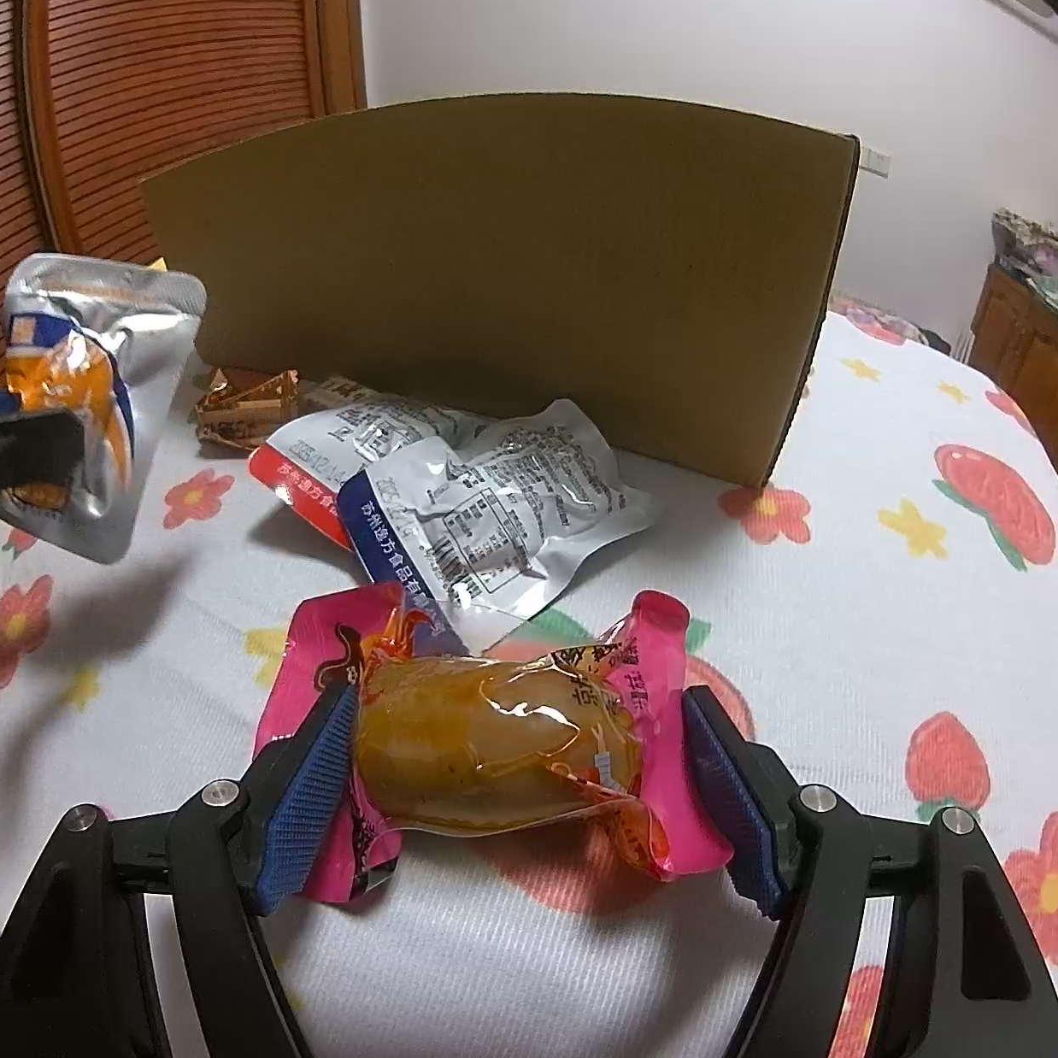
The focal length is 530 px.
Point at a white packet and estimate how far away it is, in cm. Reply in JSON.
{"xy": [486, 526], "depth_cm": 14.2}
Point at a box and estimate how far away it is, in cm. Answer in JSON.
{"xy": [510, 252], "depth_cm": 14.2}
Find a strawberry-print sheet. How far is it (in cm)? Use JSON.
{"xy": [904, 623], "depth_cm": 13.3}
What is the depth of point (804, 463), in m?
0.183
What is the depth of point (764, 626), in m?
0.137
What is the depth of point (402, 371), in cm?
20.1
